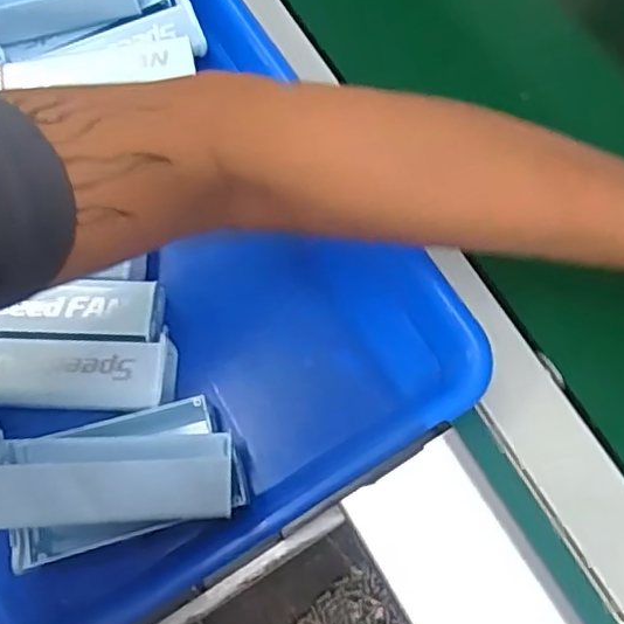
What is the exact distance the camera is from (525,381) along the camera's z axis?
35.7 centimetres

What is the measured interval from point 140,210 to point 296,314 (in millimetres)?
145

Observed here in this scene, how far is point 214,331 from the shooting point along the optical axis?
1.280 feet

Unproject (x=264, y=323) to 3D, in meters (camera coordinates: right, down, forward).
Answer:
(-0.026, 0.005, 0.383)

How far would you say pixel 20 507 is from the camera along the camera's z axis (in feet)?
0.95

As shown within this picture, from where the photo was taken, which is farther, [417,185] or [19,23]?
[19,23]

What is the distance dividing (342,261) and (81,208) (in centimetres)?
16.0

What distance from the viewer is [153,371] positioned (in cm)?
33.7

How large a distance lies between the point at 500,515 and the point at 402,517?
28 mm

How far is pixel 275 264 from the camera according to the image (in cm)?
37.3

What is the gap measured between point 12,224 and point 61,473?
117 mm

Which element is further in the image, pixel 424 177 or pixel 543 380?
pixel 543 380

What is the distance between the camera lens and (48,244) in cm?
22.3

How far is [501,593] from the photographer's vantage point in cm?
19.9

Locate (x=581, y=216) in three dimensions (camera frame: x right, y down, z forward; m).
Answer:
(0.113, -0.040, 0.287)

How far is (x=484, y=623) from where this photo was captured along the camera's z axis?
19.6 centimetres

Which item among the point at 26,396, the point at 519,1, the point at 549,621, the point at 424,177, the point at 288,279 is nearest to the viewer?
the point at 549,621

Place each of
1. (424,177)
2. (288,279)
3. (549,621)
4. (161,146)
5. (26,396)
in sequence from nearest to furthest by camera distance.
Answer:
(549,621) < (161,146) < (424,177) < (26,396) < (288,279)

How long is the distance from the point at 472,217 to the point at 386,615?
0.528ft

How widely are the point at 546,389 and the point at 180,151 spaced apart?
0.739ft

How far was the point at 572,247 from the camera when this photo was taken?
0.30m

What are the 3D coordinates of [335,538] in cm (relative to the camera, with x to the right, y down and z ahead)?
(0.9, 8.7, 28.2)

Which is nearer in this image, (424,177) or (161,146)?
(161,146)
